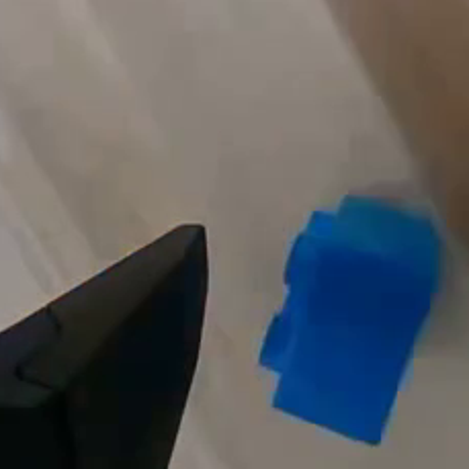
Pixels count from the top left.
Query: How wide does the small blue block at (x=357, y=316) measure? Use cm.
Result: 2.4
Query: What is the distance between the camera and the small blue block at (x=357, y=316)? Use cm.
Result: 11.3
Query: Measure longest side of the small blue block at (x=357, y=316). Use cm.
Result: 4.4
